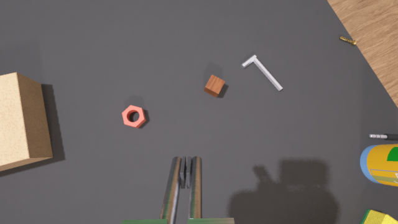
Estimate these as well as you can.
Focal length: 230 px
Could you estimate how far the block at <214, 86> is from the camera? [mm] roughly 373 mm
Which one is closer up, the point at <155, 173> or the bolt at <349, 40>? the point at <155, 173>
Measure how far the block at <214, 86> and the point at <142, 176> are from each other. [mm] roughly 188 mm
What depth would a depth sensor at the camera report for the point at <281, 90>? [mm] roughly 406 mm
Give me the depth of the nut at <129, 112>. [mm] roughly 371 mm
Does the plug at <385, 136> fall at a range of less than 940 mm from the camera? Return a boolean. true
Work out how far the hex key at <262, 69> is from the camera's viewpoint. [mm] roughly 403 mm
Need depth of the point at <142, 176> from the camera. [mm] roughly 365 mm
